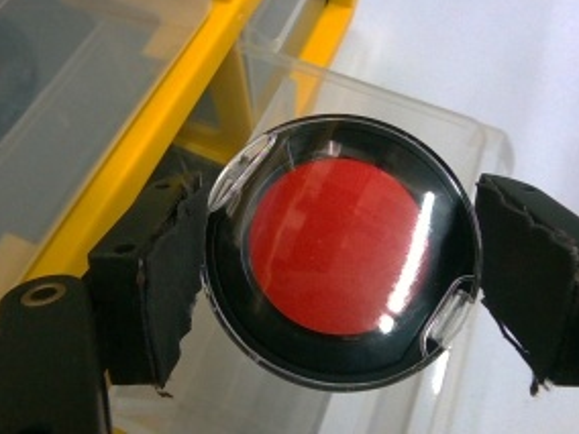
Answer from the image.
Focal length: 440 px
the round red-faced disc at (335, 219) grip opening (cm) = 3
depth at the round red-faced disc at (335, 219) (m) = 0.09
